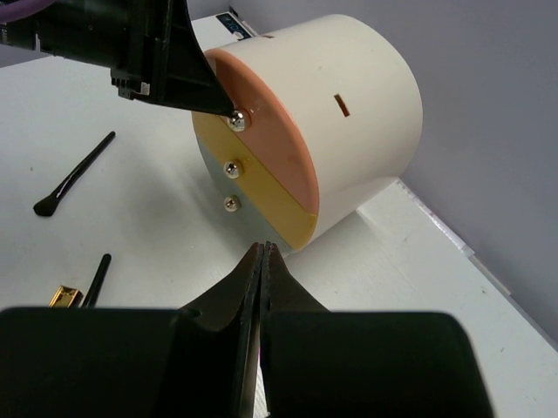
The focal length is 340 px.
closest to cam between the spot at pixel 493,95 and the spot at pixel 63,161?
the spot at pixel 493,95
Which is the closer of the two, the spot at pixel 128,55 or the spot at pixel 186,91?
the spot at pixel 128,55
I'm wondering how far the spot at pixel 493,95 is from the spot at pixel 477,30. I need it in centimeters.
approx. 8.0 centimeters
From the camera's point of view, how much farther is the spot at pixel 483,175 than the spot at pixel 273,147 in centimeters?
approx. 16.0 centimeters
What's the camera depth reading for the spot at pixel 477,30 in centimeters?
approx. 40.4 centimeters
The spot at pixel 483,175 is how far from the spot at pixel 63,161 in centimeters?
approx. 62.4 centimeters
